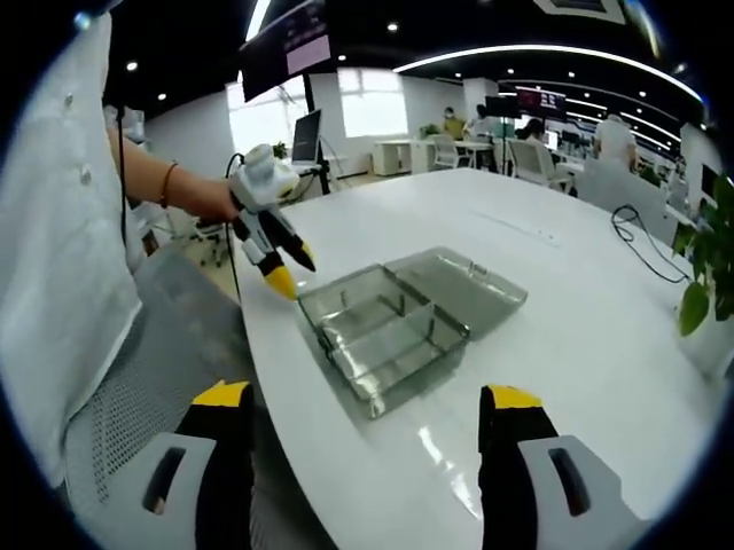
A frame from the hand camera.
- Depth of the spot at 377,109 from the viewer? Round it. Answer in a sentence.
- From the lens, the spot at 377,109 is about 4.42 m away.
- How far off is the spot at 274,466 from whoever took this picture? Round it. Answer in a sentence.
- The image puts the spot at 274,466 at a depth of 0.16 m.
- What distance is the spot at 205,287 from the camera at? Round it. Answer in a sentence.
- The estimated depth of the spot at 205,287 from the camera is 0.30 m.
